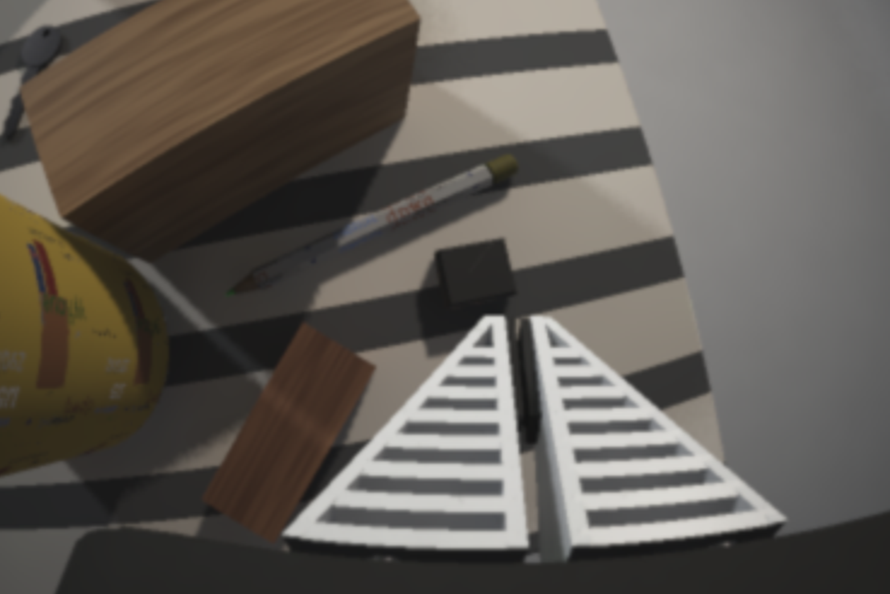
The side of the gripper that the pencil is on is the left.
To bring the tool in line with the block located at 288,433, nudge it left.
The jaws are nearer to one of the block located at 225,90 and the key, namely the block.
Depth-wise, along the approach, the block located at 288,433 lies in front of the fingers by 1.1 in.
